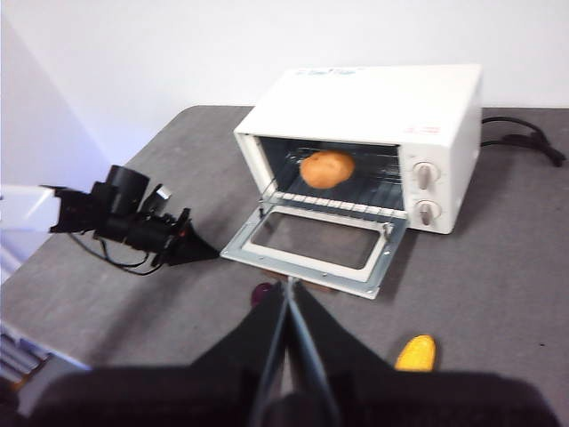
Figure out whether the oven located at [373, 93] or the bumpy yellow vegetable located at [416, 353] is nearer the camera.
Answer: the bumpy yellow vegetable
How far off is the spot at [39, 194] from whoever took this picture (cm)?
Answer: 54.5 cm
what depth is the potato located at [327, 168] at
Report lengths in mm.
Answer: 661 mm
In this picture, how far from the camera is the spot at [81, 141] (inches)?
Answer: 62.5 in
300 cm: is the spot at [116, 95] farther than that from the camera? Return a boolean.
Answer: false
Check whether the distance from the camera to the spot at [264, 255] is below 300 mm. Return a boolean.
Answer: false
